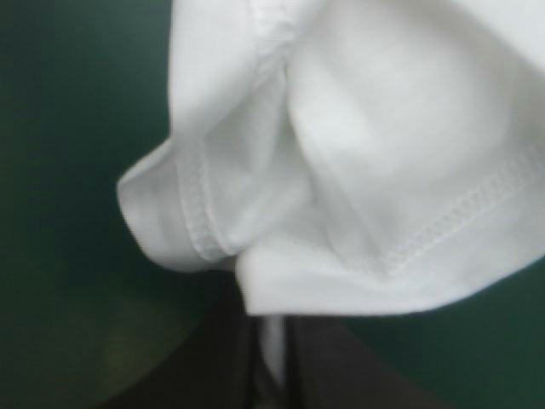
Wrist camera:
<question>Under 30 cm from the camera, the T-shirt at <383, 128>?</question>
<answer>Yes</answer>
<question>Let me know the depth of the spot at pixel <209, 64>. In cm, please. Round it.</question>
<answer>11 cm</answer>
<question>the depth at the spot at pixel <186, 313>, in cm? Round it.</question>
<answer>12 cm</answer>
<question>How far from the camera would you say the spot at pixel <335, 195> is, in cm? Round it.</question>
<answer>12 cm</answer>
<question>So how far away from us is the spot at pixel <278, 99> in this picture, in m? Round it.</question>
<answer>0.11 m</answer>
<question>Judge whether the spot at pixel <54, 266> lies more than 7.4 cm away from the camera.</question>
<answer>Yes</answer>
